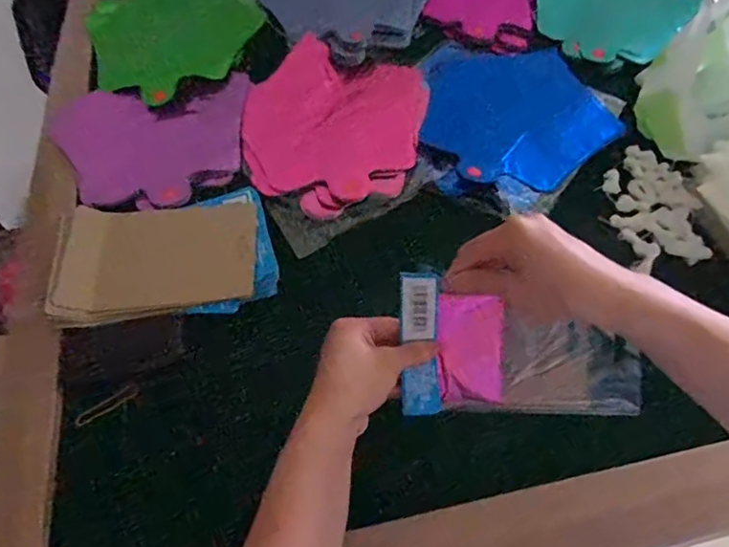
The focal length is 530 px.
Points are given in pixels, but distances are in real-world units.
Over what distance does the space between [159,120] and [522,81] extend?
1.495 feet

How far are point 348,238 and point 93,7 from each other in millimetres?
555

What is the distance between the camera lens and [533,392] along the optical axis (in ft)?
1.380

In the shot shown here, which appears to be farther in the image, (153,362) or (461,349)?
(153,362)

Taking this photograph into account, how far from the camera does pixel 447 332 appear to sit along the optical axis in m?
0.421

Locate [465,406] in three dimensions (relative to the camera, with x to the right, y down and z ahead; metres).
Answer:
(0.081, 0.107, 0.426)

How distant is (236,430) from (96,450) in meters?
0.116

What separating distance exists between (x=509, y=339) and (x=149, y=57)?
59.6 cm

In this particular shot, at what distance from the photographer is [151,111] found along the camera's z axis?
66.6 centimetres

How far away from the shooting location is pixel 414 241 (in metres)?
0.564

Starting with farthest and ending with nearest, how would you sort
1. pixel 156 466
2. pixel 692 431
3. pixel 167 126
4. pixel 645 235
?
pixel 167 126 → pixel 645 235 → pixel 156 466 → pixel 692 431

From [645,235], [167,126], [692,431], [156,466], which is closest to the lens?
[692,431]

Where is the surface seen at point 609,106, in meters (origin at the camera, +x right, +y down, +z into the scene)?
(0.300, -0.204, 0.647)

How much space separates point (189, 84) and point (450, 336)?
486mm

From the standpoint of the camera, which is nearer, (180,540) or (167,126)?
(180,540)

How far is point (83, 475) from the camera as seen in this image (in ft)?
1.460

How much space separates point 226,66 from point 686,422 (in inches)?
25.09

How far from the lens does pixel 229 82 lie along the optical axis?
0.679 metres

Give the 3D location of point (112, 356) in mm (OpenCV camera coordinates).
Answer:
(-225, 74, 479)

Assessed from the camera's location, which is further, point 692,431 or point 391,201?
point 391,201

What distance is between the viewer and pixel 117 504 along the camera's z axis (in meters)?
0.443

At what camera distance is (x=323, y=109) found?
63.4 centimetres

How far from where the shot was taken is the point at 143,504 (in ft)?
1.476
